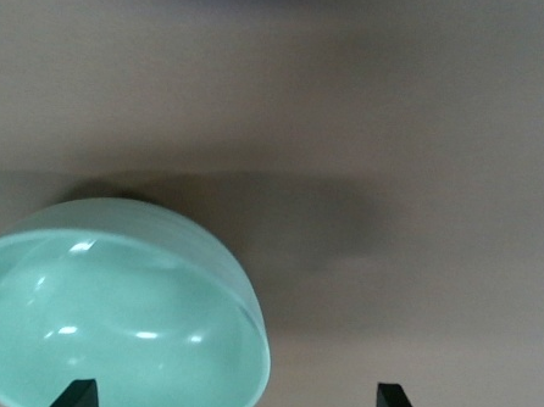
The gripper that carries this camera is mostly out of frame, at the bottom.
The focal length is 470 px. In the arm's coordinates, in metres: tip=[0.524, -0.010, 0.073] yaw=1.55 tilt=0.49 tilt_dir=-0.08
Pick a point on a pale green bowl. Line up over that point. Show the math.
Pale green bowl: pixel (114, 291)
Spot straight below the gripper: (253, 251)
Error right in the picture ≈ -0.070 m
Error up in the picture ≈ -0.020 m
Picture right, in the arm's axes = (cos(yaw), sin(yaw)) = (cos(1.55), sin(1.55)) = (0.021, 1.000)
Picture up, in the arm's axes = (-sin(yaw), cos(yaw)) = (-1.000, 0.021)
Move = error right × picture right + error up × picture up = -0.070 × (0.021, 1.000) + (-0.020) × (-1.000, 0.021) = (0.019, -0.070) m
Target = tip + move = (0.524, -0.010) + (0.019, -0.070) = (0.543, -0.080) m
Length of the move = √(0.019² + (-0.070)²) = 0.073 m
Already lined up (within 0.02 m)? 0.073 ≥ 0.02, so no
